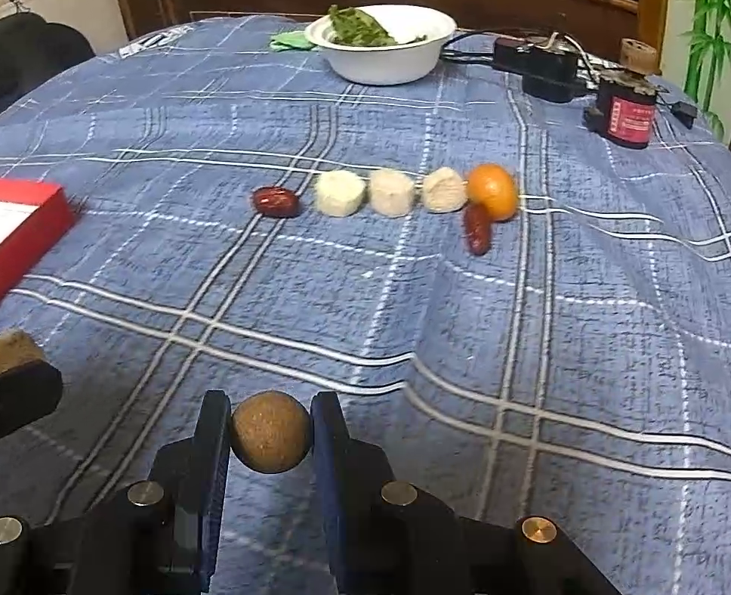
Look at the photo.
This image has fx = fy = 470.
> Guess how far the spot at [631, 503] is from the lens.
That's 0.143 meters.
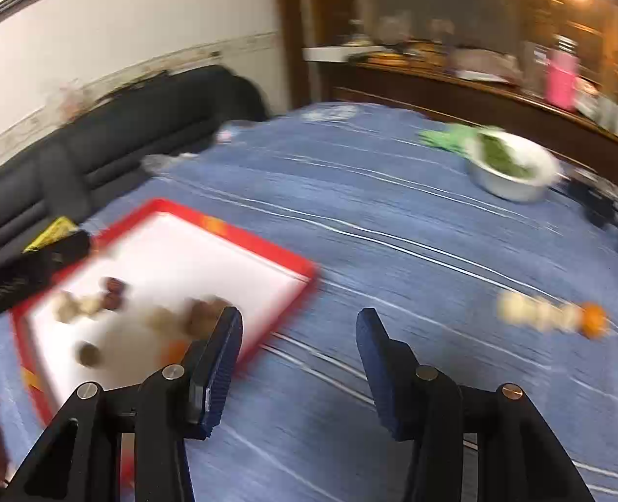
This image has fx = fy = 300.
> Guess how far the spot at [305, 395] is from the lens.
That's 0.192 meters.
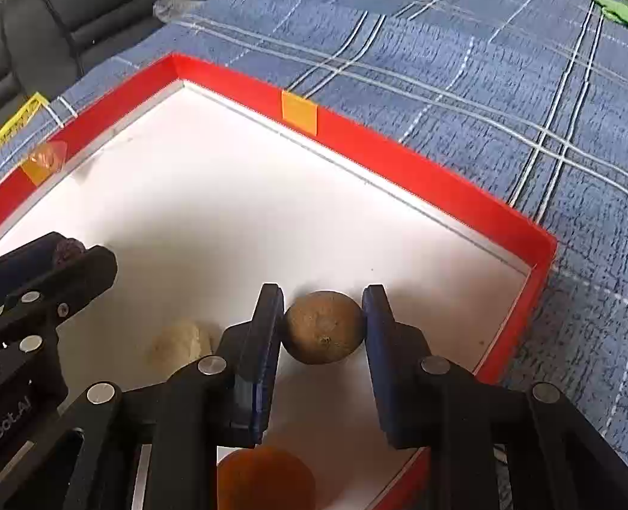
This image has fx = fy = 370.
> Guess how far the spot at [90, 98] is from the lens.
That's 0.244 meters.
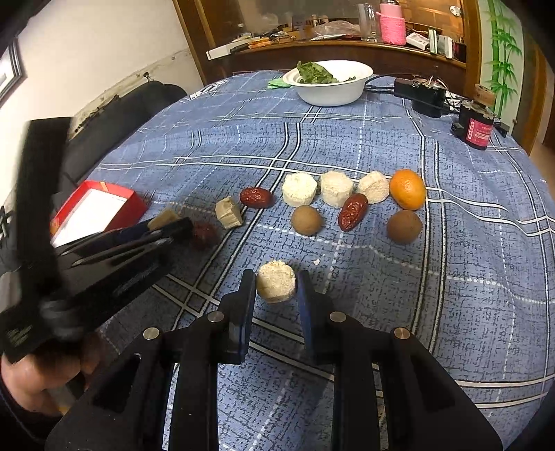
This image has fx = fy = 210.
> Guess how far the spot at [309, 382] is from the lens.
That's 0.093 meters.
